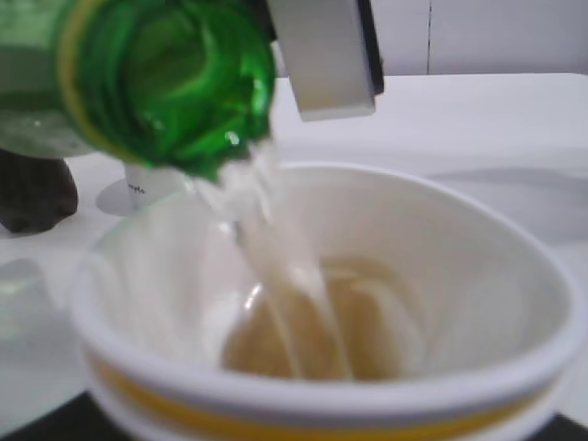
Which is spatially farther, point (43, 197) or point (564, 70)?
point (564, 70)

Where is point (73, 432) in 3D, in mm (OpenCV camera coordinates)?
(-30, 29, 65)

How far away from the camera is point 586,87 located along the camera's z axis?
543 millimetres

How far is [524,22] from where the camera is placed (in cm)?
63.1

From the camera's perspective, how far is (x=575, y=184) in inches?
14.54

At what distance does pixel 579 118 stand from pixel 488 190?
0.19 m

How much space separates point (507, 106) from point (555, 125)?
0.201 ft

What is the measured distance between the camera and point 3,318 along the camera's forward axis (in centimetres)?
28.3

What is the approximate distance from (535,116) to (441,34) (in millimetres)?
247

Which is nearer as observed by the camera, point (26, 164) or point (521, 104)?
point (26, 164)

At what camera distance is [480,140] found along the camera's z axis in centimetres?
44.0

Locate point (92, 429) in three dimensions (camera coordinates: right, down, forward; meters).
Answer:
(-0.028, 0.029, 0.066)

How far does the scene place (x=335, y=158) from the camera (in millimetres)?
434

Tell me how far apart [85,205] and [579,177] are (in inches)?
15.81

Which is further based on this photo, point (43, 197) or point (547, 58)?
point (547, 58)

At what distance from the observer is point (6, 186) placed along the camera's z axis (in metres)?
0.34

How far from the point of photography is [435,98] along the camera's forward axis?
545 millimetres
